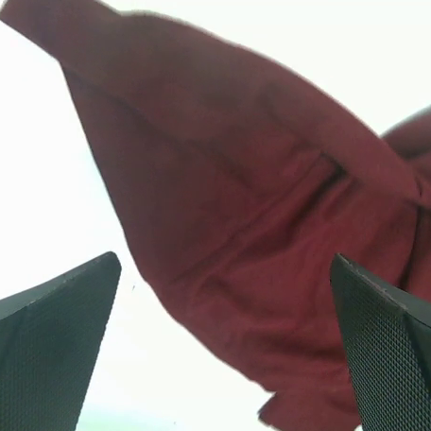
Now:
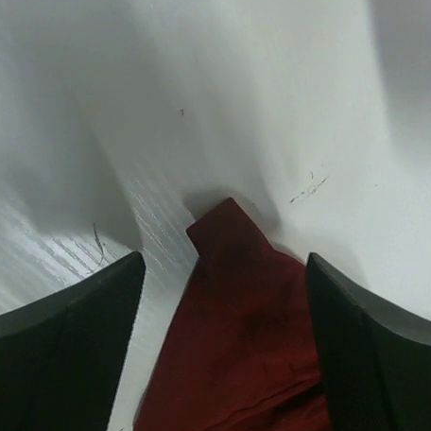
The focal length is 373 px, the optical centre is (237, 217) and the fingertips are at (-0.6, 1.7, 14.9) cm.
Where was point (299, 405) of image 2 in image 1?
[310, 207]
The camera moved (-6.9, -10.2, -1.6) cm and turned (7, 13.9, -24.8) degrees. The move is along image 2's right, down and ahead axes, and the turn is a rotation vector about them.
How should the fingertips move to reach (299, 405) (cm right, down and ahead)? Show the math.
Same point in image 1: (310, 207)
Lens distortion: small
Without the rotation = (310, 207) rotated by (-7, -13.9, 24.8) degrees = (209, 263)
Shift in y = 263 - 405 = -142 px
Pixels from centre = 263 - 217 = 46 px
Depth = (focal length × move down - pixels from centre × move ahead) / shift = (373 × (-10.2) - 46 × (-1.6)) / (-142) = (-3804.6 - (-73.6)) / (-142) = -3731 / (-142) = 26.3 cm
Right of the camera = (x - centre x) × depth / focal length = (299 - 237) × 26.3 / 373 = 4.4 cm
Down from the camera = (y - centre y) × depth / focal length = (405 - 217) × 26.3 / 373 = 13.3 cm
From the fingertips = (right, down, depth) - fingertips = (4.4, 13.3, 26.3) - (-0.6, 1.7, 14.9) = (5.0, 11.6, 11.4) cm
Would closing now pinch that exact spot? no
